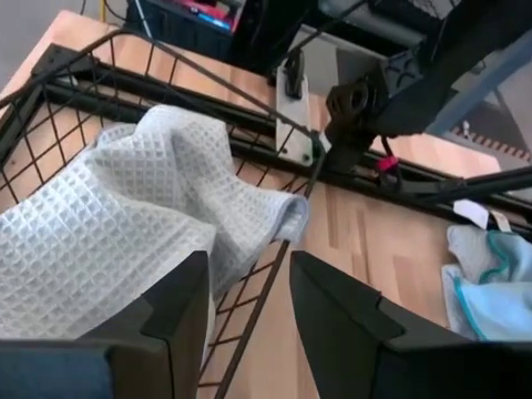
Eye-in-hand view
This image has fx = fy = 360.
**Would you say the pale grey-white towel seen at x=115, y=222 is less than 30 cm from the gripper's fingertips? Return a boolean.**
True

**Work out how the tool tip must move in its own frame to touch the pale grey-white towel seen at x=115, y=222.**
Left: 7.2 cm / down: 2.9 cm / forward: 10.2 cm

